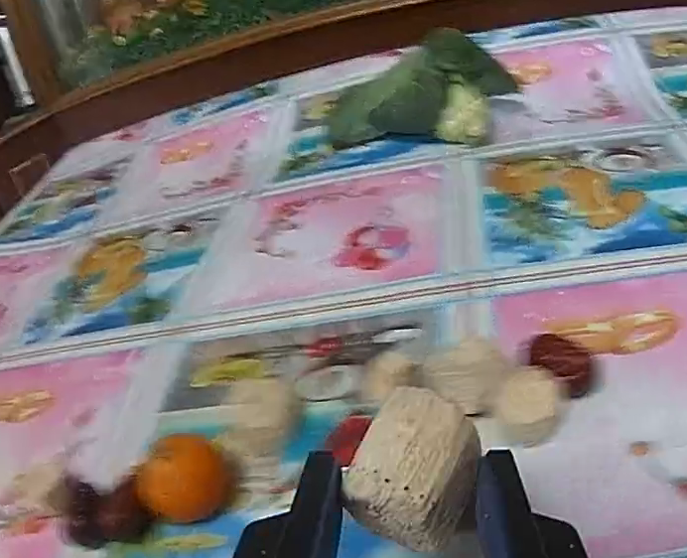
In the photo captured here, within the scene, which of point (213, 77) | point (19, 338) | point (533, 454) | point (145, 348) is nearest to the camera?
point (533, 454)

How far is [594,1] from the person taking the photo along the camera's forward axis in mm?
1065

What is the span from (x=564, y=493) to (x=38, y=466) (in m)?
0.224

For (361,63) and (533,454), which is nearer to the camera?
(533,454)

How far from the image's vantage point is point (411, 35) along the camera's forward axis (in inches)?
46.11

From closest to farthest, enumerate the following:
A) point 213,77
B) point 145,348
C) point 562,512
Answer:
point 562,512, point 145,348, point 213,77

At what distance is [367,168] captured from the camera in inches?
16.00

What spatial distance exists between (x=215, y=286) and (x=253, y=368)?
84 mm

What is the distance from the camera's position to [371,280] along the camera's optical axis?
0.958 ft

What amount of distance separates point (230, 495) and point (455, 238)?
0.168 metres

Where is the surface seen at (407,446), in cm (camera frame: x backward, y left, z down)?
(-11.2, -1.2, 3.1)

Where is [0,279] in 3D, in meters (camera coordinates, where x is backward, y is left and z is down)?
(-0.441, 0.280, -0.004)

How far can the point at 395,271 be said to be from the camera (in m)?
0.292

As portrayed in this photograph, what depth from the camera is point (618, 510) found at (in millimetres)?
157

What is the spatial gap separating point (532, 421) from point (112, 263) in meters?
0.313

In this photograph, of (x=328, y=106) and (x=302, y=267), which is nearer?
(x=302, y=267)

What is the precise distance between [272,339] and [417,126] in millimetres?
205

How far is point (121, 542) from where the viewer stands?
199 mm

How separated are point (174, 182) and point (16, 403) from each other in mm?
249

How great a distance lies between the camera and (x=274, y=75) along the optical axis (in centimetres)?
127.1

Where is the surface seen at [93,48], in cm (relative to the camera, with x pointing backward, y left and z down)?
(-136.0, 63.0, -57.7)

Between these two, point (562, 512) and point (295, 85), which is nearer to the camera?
point (562, 512)

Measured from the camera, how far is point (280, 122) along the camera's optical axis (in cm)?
50.8
